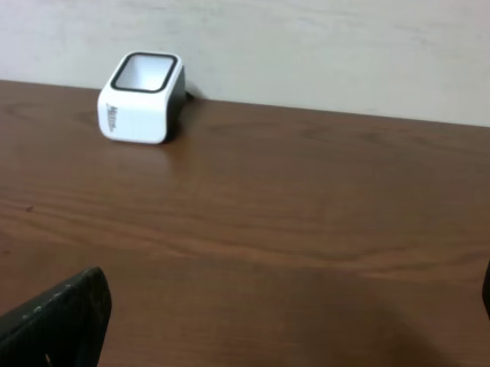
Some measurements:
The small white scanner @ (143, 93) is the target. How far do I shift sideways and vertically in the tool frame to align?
It's 18 cm left and 4 cm down in the gripper's frame.
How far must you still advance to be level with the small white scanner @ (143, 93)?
Close to 38 cm.
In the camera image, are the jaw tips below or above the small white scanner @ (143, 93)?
The jaw tips appear below the small white scanner @ (143, 93) in the camera image.
